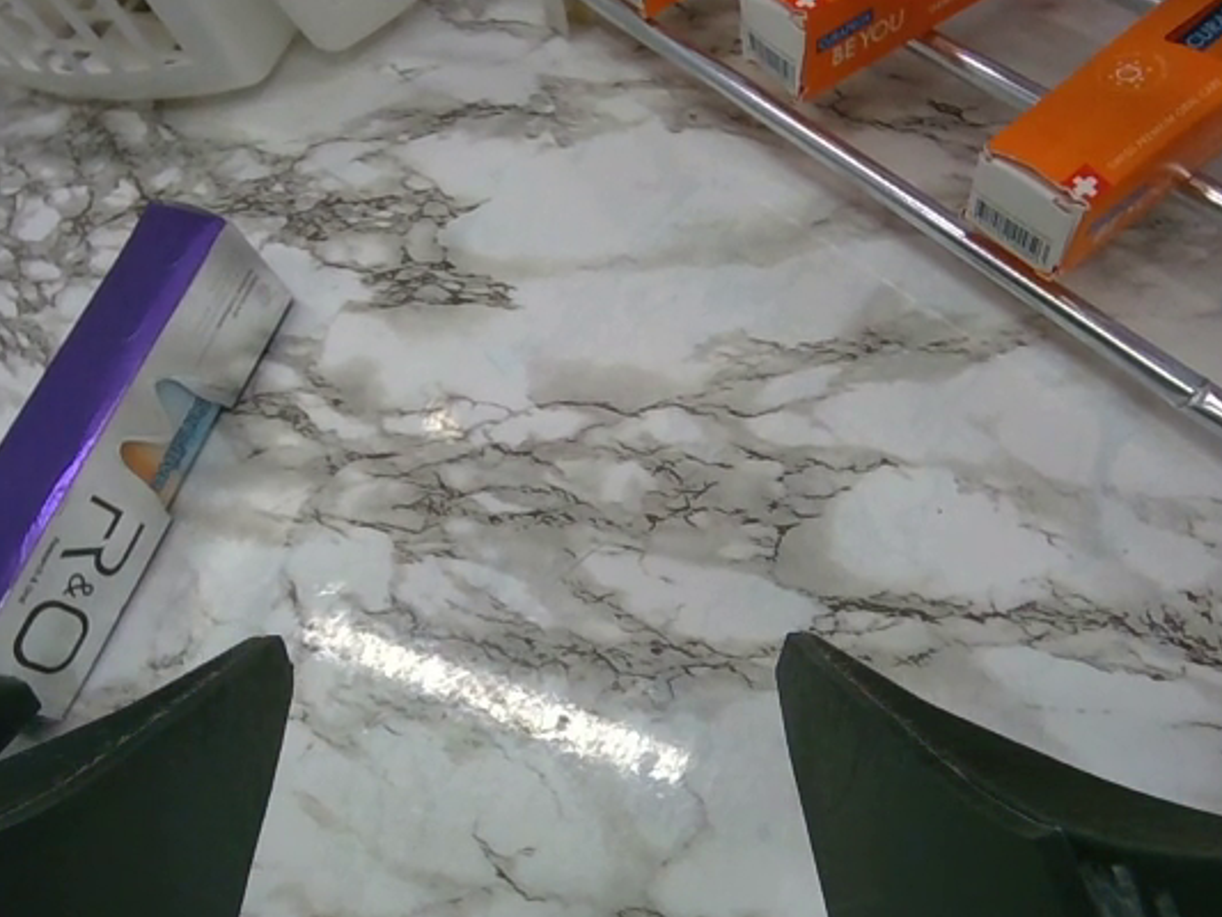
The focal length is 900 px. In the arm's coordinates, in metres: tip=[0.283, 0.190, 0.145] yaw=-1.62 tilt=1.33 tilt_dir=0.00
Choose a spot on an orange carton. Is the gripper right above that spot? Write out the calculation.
Orange carton: at (1197, 69)
Spot straight below the gripper: (644, 796)
Gap right in the image ≈ 0.172 m
Gap up in the image ≈ 0.172 m
Image right, in the arm's axes = (cos(yaw), sin(yaw)) = (cos(-1.62), sin(-1.62)) = (-0.049, -0.999)
Image up, in the arm's axes = (-sin(yaw), cos(yaw)) = (0.999, -0.049)
Move = gap right × image right + gap up × image up = 0.172 × (-0.049, -0.999) + 0.172 × (0.999, -0.049) = (0.163, -0.180) m
Target = tip + move = (0.283, 0.190) + (0.163, -0.180) = (0.446, 0.010) m
Distance to move = √(0.163² + (-0.180)²) = 0.243 m
Lined up (within 0.02 m)? 0.243 ≥ 0.02, so no
